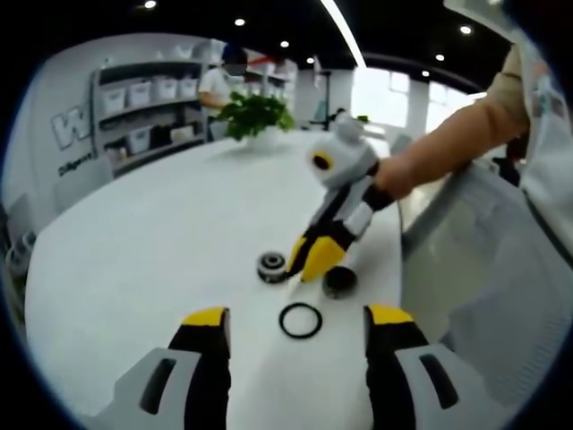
Ranking the surface at (316, 374) and the surface at (211, 268) by depth, the farther comes out as the surface at (211, 268).
In camera coordinates, the surface at (256, 207) has a depth of 0.394 meters.
In terms of distance to the camera, between the surface at (279, 83) and the surface at (167, 193) the larger belongs to the surface at (279, 83).
Of the surface at (318, 172) and the surface at (253, 90), the more remote from the camera is the surface at (253, 90).
The surface at (167, 193) and the surface at (318, 172) sit about 0.462 meters from each other.
